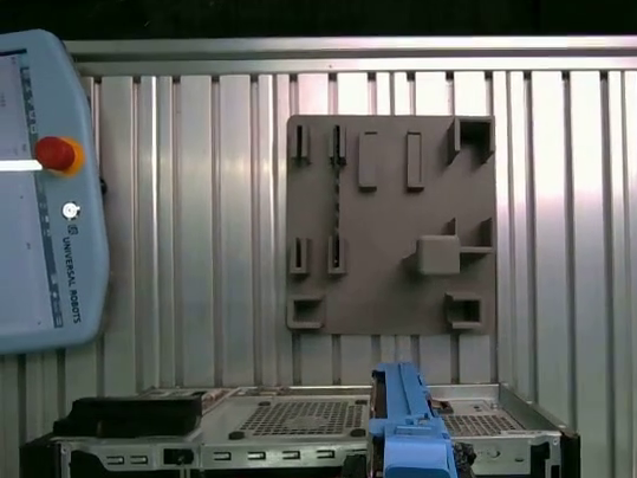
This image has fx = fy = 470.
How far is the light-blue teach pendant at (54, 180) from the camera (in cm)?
43.4
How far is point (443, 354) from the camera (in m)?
0.47
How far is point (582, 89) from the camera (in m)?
0.47
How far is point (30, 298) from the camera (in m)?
0.43
